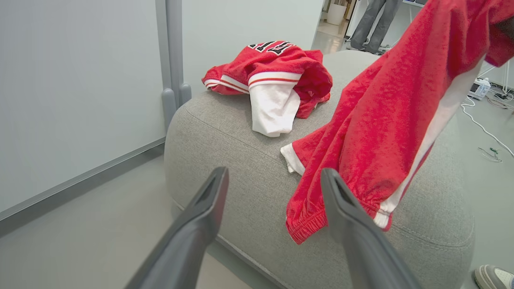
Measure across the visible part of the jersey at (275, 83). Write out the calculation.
Real span ≈ 15.2 cm
Edge pixels: (245, 47), (304, 118)
Apparent span = √((304 − 245)² + (118 − 47)²) = 92 px
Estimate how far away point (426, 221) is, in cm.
29.0
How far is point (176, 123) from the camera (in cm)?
42.8
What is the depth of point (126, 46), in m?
0.527
